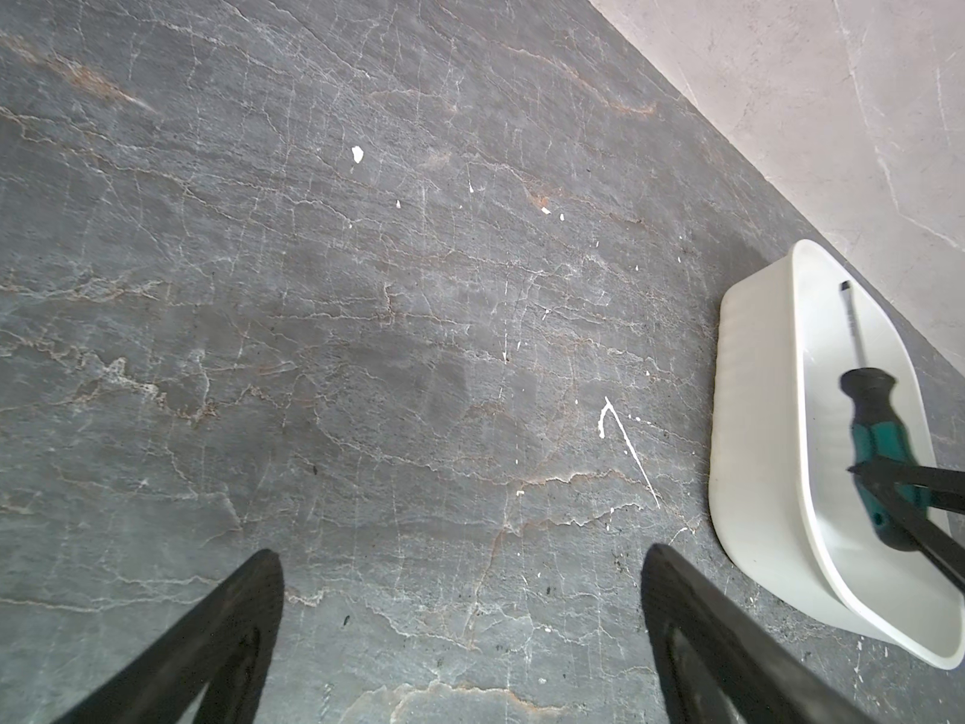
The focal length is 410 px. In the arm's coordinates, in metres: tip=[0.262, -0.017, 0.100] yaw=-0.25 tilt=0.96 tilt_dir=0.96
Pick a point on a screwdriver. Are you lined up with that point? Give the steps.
Screwdriver: at (865, 383)
Going straight down, the gripper lands at: (369, 562)
Gap right in the picture ~ 0.292 m
Gap up in the picture ~ 0.094 m
Picture right, in the arm's axes = (cos(yaw), sin(yaw)) = (cos(-0.25), sin(-0.25)) = (0.969, -0.247)
Picture up, in the arm's axes = (-sin(yaw), cos(yaw)) = (0.247, 0.969)
Move = gap right * picture right + gap up * picture up = 0.292 * (0.969, -0.247) + 0.094 * (0.247, 0.969) = (0.306, 0.019) m
New position = tip + move = (0.262, -0.017) + (0.306, 0.019) = (0.568, 0.002) m
Length of the move = sqrt(0.306**2 + 0.019**2) = 0.307 m
Lined up (within 0.02 m)? 0.307 >= 0.02, so no
